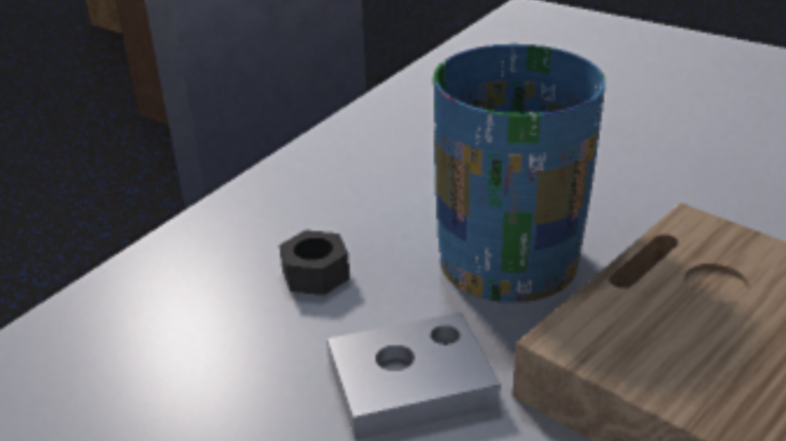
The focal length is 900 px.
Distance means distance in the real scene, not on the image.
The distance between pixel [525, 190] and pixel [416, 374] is 0.097 m.
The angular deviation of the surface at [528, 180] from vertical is 1°.
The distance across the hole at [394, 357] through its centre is 0.018 m.
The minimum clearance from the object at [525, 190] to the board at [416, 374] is 0.028 m.
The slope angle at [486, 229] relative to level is 88°.
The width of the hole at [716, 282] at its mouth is 0.029 m.
